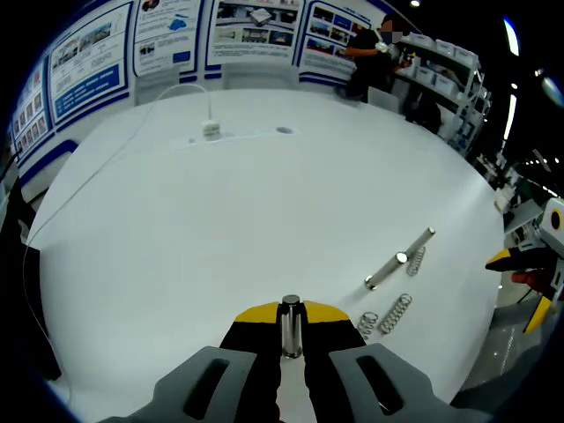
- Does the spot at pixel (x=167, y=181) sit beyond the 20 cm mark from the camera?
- Yes.
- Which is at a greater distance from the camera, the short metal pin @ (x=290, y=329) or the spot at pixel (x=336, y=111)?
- Probably the spot at pixel (x=336, y=111).
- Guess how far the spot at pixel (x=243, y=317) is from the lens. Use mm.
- It's 84 mm away.
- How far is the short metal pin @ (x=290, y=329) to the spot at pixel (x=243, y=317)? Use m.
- It comes to 0.047 m.
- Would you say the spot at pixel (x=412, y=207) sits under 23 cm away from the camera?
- No.
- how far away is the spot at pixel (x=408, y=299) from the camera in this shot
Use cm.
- The depth is 17.1 cm.
